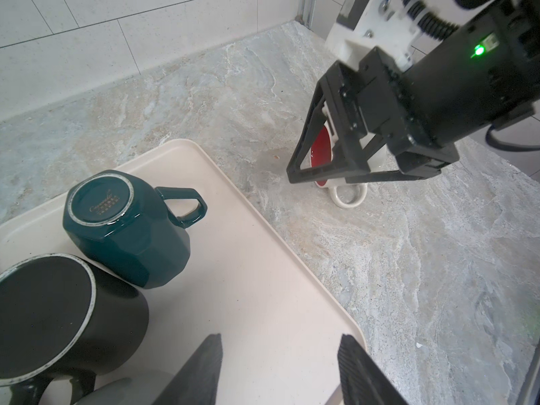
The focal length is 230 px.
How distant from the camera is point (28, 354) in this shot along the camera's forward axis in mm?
147

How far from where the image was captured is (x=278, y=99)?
441mm

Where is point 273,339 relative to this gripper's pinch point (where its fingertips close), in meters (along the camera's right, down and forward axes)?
(0.000, 0.083, 0.144)

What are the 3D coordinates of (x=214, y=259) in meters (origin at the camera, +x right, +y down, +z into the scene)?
(-0.067, 0.066, 0.277)

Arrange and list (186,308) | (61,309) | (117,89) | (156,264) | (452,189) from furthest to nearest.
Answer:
(117,89), (452,189), (186,308), (156,264), (61,309)

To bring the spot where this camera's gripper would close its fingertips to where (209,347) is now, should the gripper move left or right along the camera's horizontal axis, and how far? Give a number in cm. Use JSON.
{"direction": "left", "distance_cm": 2.7}

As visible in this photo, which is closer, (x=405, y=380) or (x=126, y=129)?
(x=405, y=380)

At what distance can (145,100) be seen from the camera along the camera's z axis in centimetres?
41.6

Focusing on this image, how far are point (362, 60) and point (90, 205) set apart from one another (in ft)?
0.737

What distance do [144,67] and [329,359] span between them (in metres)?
0.568

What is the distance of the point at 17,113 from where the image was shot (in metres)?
0.395

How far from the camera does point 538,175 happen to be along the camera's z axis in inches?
16.44

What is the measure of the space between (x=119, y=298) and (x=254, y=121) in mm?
315

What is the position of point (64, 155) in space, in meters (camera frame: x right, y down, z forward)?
(-0.297, -0.064, 0.347)

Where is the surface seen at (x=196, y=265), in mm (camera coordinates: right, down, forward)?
(-86, 70, 273)

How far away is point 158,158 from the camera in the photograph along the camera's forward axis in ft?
1.148

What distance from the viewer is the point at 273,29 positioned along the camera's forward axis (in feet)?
1.881

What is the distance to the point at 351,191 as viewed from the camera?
34.3cm

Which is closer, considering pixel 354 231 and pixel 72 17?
pixel 354 231

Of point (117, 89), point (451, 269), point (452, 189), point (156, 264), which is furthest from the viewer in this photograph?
point (117, 89)

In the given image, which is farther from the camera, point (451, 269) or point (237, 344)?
point (451, 269)

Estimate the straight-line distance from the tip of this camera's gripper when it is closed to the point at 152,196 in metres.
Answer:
0.158

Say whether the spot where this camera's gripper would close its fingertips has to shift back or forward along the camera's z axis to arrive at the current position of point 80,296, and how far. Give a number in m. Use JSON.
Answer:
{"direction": "forward", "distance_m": 0.070}

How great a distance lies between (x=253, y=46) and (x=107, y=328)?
1.821 feet

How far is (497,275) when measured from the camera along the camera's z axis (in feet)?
0.946

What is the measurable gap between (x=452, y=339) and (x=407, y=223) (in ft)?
0.461

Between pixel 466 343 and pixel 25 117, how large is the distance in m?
0.683
